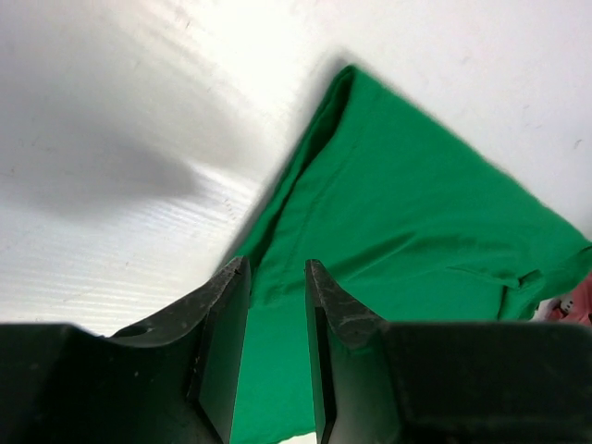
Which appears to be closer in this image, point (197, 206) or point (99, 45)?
point (99, 45)

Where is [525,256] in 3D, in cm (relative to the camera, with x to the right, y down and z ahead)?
(27.9, 3.7, 42.4)

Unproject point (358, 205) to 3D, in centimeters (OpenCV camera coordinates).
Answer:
(4.1, -1.2, 21.6)

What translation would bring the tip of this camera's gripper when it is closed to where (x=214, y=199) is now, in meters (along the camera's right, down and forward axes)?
(-0.029, -0.029, 0.017)

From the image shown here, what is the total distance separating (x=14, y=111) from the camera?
0.366 ft

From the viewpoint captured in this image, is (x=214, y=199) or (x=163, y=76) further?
(x=214, y=199)

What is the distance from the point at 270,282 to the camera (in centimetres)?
21.3

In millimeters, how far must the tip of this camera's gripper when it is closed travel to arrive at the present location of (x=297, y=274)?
74

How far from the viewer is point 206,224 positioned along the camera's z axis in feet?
0.563

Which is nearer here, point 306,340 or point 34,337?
point 34,337

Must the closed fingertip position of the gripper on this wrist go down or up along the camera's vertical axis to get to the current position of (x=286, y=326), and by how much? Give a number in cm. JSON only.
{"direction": "down", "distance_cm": 5.1}

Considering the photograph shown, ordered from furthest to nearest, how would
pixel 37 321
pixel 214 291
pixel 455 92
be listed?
pixel 455 92
pixel 37 321
pixel 214 291

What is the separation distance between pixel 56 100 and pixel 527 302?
0.600 meters

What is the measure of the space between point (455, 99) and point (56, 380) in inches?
9.14

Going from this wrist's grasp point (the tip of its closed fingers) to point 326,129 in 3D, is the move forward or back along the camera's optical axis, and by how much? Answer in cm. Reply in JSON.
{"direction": "forward", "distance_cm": 2.6}

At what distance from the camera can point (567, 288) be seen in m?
0.542

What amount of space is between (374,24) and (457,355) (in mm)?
162

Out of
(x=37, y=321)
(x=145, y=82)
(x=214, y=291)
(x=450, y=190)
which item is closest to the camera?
(x=214, y=291)

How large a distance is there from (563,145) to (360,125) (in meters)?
0.250

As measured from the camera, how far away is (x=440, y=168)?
23.8cm

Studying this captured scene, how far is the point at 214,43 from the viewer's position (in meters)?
0.130

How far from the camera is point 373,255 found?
0.823 feet

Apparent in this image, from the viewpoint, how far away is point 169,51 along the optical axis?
0.124 meters

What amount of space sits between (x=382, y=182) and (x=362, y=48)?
80 millimetres

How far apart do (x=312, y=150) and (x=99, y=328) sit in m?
0.135

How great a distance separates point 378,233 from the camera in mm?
243

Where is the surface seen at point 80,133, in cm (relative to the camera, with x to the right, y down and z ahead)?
(-7.2, -3.2, 12.4)
